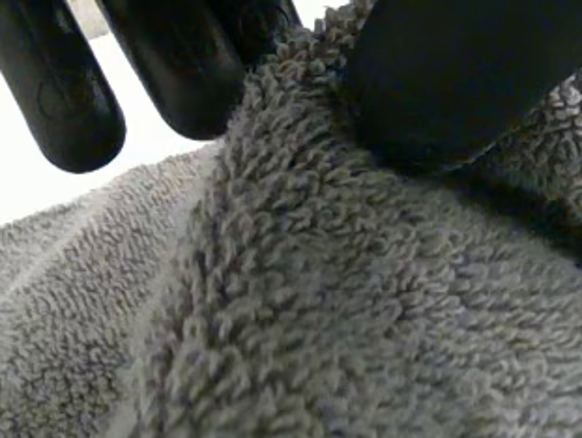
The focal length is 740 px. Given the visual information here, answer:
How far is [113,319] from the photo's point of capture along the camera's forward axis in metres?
0.179

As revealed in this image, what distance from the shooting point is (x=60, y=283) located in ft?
0.625

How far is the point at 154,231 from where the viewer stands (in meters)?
0.211

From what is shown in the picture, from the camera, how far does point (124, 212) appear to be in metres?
0.220

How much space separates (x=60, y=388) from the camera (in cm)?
16.3

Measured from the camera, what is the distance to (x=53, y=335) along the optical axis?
17.5cm

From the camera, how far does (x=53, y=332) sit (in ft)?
0.577
